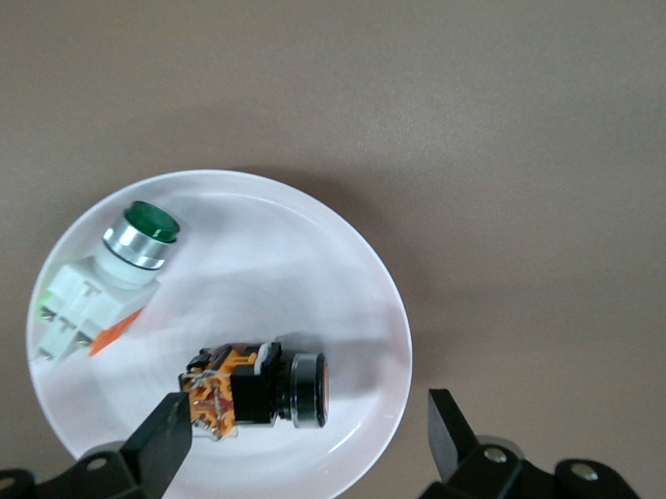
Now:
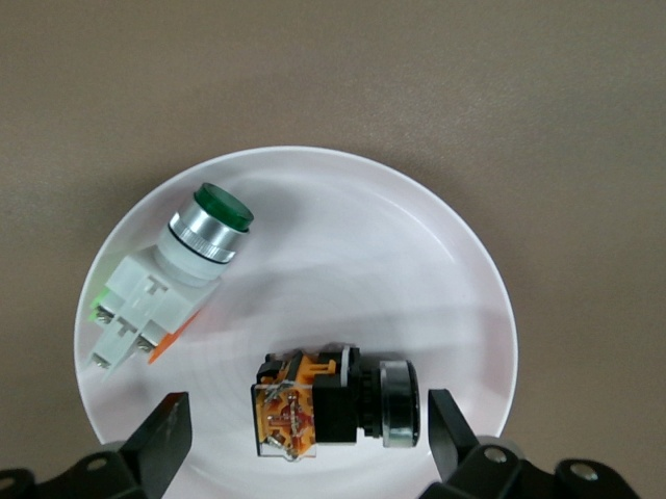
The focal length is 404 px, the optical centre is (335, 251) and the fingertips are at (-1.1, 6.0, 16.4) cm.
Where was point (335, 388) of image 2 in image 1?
[249, 376]
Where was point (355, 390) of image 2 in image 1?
[266, 378]
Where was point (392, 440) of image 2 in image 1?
[301, 421]
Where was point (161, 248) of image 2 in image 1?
[98, 258]
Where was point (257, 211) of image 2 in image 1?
[188, 223]
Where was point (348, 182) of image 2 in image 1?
[266, 199]
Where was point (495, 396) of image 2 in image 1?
[397, 384]
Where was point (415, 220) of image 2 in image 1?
[325, 232]
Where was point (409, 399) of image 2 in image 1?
[313, 386]
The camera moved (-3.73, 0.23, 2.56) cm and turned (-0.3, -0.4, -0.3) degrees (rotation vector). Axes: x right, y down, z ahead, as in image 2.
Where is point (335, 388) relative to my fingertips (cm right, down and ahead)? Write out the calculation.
In image 1: (249, 376)
Lens distortion: small
Corrected for the turn = (249, 376) rotated by (0.3, 0.4, 0.3) degrees = (251, 373)
Shift in x = 251 − 335 = -84 px
Pixels from centre = 251 − 335 = -84 px
Depth = (focal length × move right − pixels from centre × move ahead) / shift = (404 × (-3.73) − (-84) × 2.56) / (-84) = (-1506.92 − (-215.04)) / (-84) = -1291.88 / (-84) = 15.4 cm
Right of the camera = (x − centre x) × depth / focal length = (335 − 335) × 15.4 / 404 = 0.0 cm
Down from the camera = (y − centre y) × depth / focal length = (388 − 251) × 15.4 / 404 = 5.2 cm
From the fingertips = (right, down, depth) − fingertips = (0.0, 5.2, 15.4) − (-1.1, 6.0, 16.4) = (1.1, -0.8, -1.0) cm
Would the fingertips close on that exact spot? yes
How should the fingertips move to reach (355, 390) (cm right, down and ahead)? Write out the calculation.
In image 1: (266, 378)
Lens distortion: small
Corrected for the turn = (266, 378) rotated by (0.3, 0.4, 0.3) degrees = (268, 375)
Shift in x = 268 − 355 = -87 px
Pixels from centre = 268 − 335 = -67 px
Depth = (focal length × move right − pixels from centre × move ahead) / shift = (404 × (-3.73) − (-67) × 2.56) / (-87) = (-1506.92 − (-171.52)) / (-87) = -1335.4 / (-87) = 15.3 cm
Right of the camera = (x − centre x) × depth / focal length = (355 − 335) × 15.3 / 404 = 0.8 cm
Down from the camera = (y − centre y) × depth / focal length = (390 − 251) × 15.3 / 404 = 5.3 cm
From the fingertips = (right, down, depth) − fingertips = (0.8, 5.3, 15.3) − (-1.1, 6.0, 16.4) = (1.9, -0.7, -1.1) cm
Would the fingertips close on that exact spot? yes
